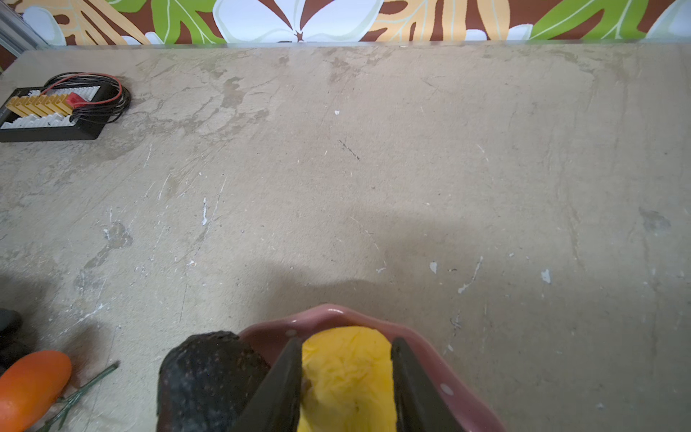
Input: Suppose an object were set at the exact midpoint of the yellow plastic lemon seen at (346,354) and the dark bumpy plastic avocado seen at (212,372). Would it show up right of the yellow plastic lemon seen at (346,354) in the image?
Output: no
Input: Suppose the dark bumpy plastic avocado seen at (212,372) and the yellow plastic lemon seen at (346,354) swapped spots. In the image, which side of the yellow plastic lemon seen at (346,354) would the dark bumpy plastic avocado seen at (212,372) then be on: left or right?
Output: right
